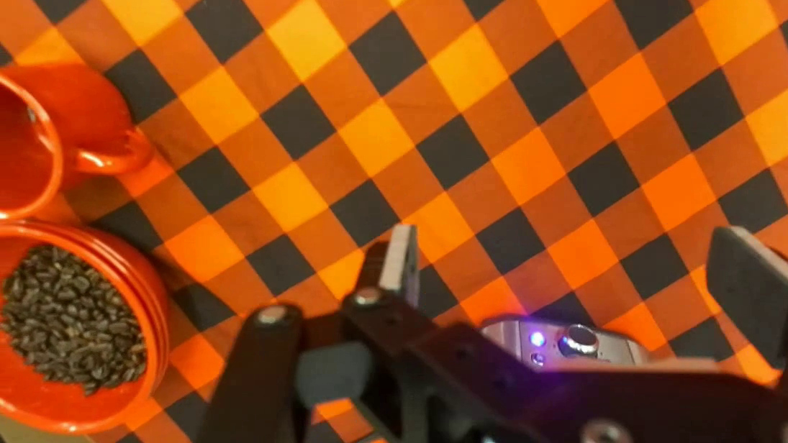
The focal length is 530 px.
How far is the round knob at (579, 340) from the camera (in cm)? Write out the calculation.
Actual span ~ 2.7 cm
Edge pixels: (560, 340), (598, 340)
Span in the image = 598 - 560 = 38 px
Distance = focal length * actual span / span in the image = 530 * 2.7 / 38 = 37.7 cm
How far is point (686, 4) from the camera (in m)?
0.337
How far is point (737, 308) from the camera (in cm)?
14.5
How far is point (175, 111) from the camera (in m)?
0.379
